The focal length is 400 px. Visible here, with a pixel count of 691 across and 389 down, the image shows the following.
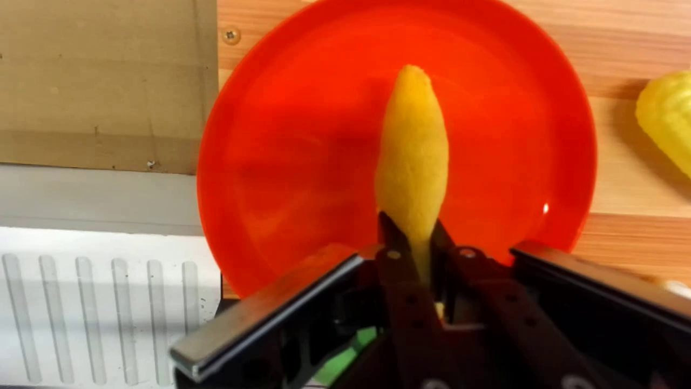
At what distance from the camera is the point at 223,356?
0.269 feet

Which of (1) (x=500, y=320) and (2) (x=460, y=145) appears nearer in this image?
(1) (x=500, y=320)

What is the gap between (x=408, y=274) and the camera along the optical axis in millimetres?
113

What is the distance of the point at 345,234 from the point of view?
0.705 ft

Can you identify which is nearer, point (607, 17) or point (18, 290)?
point (607, 17)

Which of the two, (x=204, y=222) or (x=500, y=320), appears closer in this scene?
(x=500, y=320)

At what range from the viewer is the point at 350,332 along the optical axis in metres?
0.118

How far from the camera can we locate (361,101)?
19.2cm

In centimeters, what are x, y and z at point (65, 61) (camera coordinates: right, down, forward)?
(-19.0, -9.1, 26.9)

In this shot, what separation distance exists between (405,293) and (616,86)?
17.4cm

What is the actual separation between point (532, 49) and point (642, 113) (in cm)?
6.5

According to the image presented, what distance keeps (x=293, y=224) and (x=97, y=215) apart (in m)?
0.119

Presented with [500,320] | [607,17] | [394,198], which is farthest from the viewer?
[607,17]

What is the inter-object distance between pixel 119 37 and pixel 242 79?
0.484 ft

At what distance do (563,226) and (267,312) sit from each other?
16.8 centimetres

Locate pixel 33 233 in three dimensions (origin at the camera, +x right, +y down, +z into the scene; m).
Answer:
(-0.167, 0.020, 0.212)

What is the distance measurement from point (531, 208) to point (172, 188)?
0.233m

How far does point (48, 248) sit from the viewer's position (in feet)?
0.706

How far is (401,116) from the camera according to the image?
151 mm

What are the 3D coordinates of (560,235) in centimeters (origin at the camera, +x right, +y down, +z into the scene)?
(11.0, 2.0, 20.4)

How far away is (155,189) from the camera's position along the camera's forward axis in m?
0.275

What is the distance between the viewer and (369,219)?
213mm

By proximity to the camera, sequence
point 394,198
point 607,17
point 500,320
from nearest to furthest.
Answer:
point 500,320
point 394,198
point 607,17
